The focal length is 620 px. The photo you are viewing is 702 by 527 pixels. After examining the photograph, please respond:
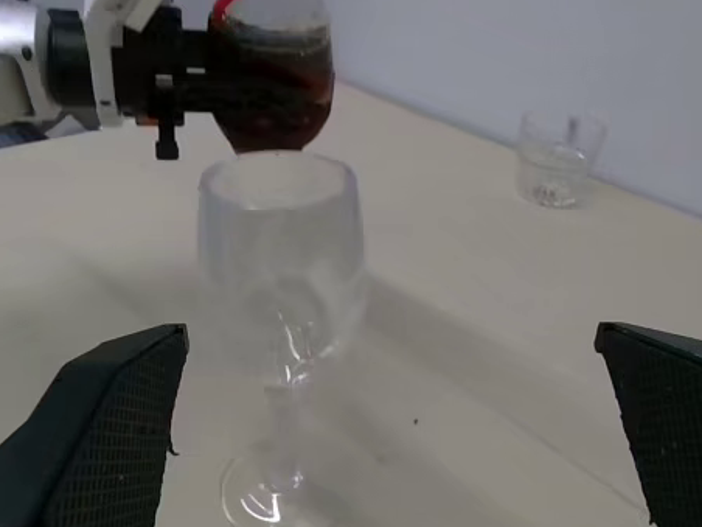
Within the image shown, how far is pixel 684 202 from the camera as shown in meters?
0.662

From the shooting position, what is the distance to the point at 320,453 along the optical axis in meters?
0.333

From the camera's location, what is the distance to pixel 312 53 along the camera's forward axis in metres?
0.319

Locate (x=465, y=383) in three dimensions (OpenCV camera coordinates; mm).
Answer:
(72, 77, 390)

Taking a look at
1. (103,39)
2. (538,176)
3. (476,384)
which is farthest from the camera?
(538,176)

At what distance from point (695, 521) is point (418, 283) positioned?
412 millimetres

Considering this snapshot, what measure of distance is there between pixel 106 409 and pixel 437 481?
0.927ft

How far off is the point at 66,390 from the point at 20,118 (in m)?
0.298

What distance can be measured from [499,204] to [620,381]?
1.810 feet

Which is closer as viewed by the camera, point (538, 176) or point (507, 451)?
point (507, 451)

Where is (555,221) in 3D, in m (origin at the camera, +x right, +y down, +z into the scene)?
(0.199, -0.041, 0.604)

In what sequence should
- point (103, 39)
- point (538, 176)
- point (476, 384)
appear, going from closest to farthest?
point (103, 39), point (476, 384), point (538, 176)

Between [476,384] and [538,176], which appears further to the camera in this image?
[538,176]

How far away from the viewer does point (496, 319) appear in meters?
0.453

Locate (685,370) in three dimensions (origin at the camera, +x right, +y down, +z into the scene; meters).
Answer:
(0.043, 0.014, 0.079)

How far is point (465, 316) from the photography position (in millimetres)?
454

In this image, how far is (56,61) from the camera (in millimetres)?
297

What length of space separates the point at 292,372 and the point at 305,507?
10.8 centimetres

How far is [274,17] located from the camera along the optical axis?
0.995 ft

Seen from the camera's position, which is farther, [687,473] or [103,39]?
[103,39]

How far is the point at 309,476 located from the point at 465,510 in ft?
0.268

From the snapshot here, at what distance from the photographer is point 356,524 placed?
0.296 meters

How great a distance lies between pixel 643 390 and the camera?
8.9 centimetres
